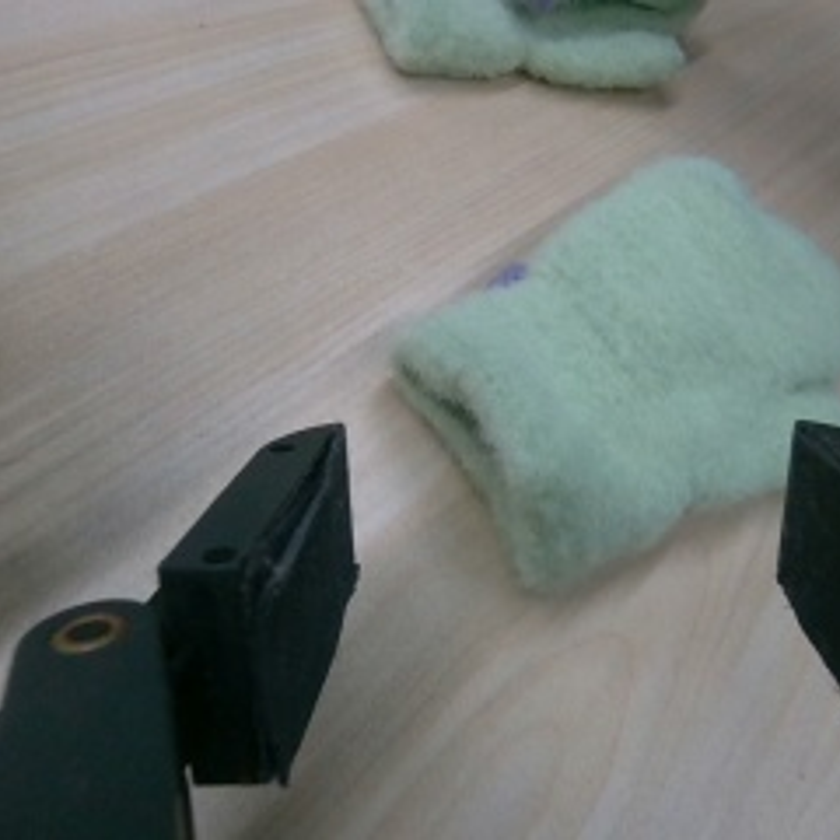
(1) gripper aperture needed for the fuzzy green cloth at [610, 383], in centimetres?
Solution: Around 6.7 cm, I'd say.
